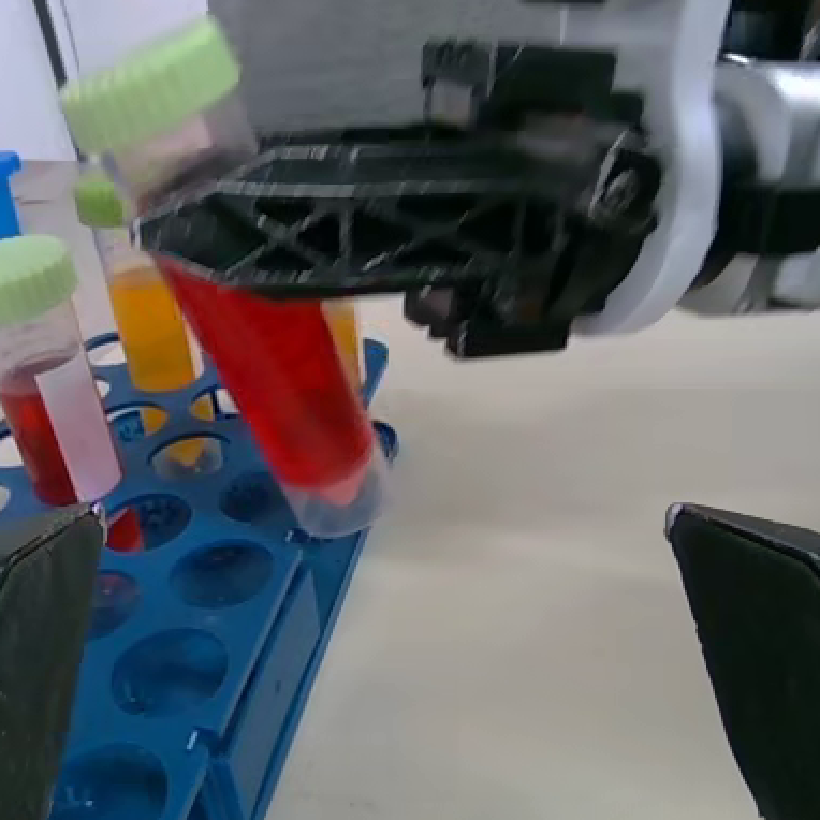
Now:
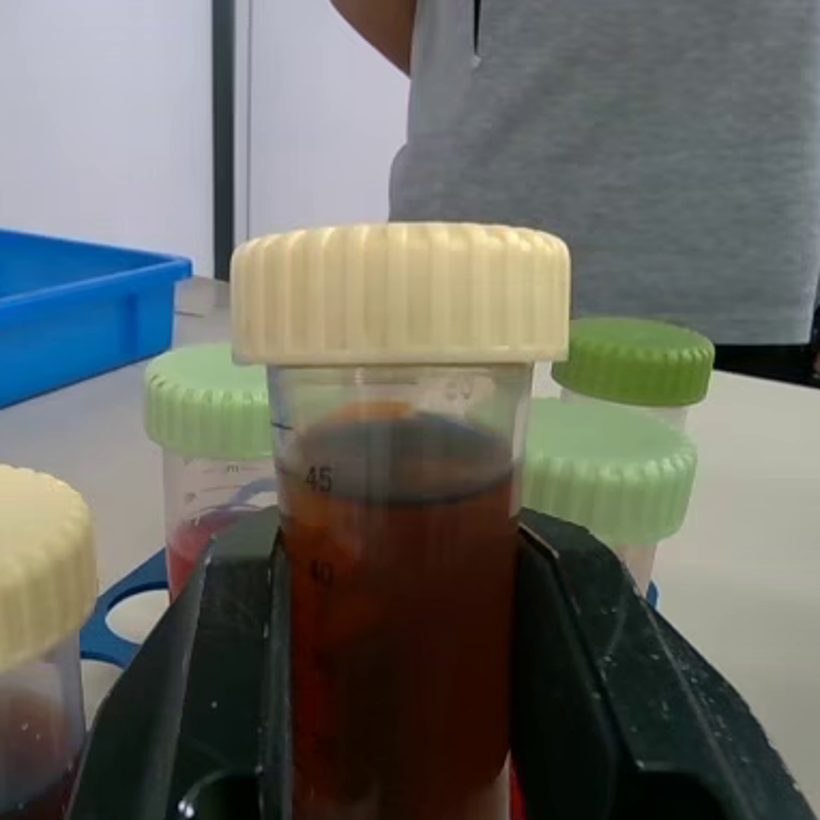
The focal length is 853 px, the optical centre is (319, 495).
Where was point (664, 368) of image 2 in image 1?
hidden
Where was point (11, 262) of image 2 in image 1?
out of view
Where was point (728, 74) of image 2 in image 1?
out of view
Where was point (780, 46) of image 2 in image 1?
out of view
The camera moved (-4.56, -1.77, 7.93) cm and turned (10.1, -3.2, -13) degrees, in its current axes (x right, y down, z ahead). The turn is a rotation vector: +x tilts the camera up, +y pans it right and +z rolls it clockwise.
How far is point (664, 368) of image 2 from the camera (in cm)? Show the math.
In image 1: hidden, so can't triangulate
Estimated depth ≈ 18.8 cm
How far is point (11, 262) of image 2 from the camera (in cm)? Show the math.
In image 1: out of view, so can't triangulate
Estimated depth ≈ 66.0 cm
